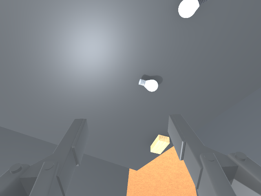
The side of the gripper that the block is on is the right.
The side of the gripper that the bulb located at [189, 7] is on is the right.
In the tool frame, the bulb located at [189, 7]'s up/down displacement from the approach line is 9.0 centimeters up.
